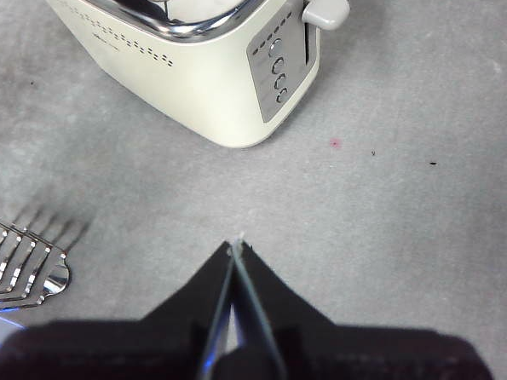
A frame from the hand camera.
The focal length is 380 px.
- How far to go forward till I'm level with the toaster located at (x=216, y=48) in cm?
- 14.4 centimeters
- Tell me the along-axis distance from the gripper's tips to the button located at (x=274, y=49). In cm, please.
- 18.6 centimeters
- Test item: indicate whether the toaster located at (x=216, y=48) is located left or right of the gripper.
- Left
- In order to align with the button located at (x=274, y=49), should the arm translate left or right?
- Right
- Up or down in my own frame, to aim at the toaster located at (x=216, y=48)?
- Up
